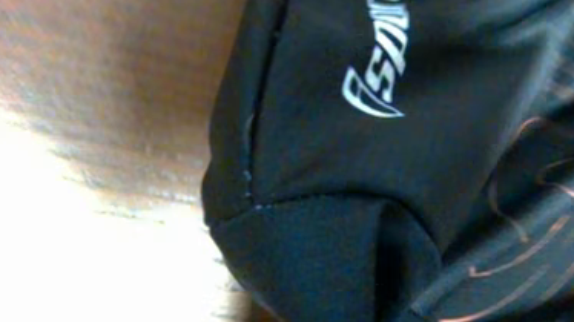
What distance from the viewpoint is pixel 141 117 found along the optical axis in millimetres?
134

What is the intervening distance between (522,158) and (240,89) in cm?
9.1

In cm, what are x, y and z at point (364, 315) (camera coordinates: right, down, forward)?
(1.4, 2.8, 8.7)

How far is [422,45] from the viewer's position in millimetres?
137

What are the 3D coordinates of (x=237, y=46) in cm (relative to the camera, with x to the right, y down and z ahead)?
(-1.2, -2.9, 13.1)

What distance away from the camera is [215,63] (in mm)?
135

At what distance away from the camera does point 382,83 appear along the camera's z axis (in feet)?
0.432

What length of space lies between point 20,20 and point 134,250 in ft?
0.203

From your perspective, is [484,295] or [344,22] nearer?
[344,22]

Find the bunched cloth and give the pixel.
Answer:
[336, 267]

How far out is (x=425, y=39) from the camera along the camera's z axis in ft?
0.451

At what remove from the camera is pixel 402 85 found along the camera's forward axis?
0.133 m

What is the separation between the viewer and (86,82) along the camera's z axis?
130 mm

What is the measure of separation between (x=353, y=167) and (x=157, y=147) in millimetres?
52

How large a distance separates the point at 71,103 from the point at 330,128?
0.064 metres

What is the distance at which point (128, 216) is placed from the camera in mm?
137

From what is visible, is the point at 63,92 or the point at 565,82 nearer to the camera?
the point at 63,92
